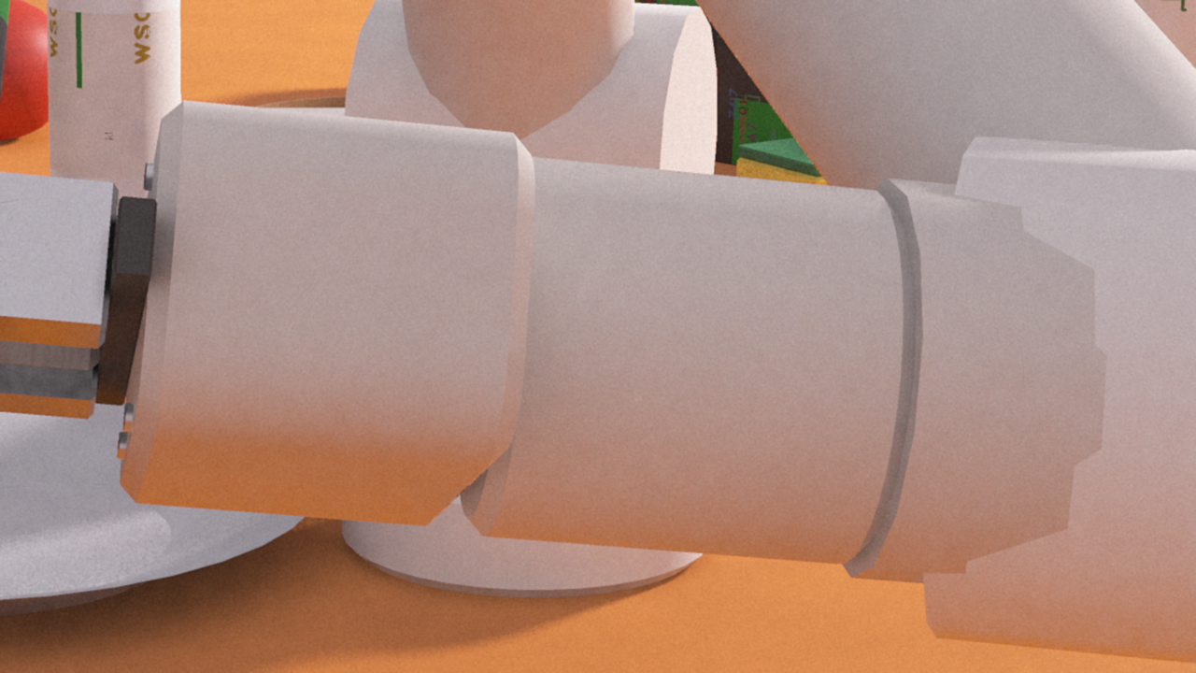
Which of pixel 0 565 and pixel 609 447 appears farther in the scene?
pixel 0 565

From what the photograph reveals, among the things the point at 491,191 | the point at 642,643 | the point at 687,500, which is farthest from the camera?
the point at 642,643

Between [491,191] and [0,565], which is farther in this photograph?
[0,565]

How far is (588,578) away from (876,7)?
0.417 m

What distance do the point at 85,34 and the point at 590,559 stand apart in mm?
518

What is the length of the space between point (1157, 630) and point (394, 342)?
0.157 meters

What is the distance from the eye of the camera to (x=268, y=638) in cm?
101.1

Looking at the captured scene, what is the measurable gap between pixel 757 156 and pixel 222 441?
1139 millimetres

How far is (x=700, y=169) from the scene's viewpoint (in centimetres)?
108.9

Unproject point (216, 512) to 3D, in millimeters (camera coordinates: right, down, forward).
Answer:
(-129, 59, 1104)

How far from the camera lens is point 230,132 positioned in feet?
1.746

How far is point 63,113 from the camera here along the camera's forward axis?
1484 mm

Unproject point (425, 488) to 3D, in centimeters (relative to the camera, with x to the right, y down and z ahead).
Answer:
(-3.0, 2.7, 57.5)

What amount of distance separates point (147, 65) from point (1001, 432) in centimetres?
95.8

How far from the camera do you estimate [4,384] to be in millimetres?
603

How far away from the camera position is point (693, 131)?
1.072m

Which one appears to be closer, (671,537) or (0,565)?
(671,537)

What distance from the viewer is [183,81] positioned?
1.960 meters

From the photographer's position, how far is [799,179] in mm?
1637

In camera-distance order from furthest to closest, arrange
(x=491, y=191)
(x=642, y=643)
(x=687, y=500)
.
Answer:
(x=642, y=643) → (x=687, y=500) → (x=491, y=191)

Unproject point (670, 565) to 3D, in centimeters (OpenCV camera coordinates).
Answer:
(2.4, 7.5, 107.1)

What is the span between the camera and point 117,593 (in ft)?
3.426

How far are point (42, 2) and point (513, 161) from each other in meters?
1.759
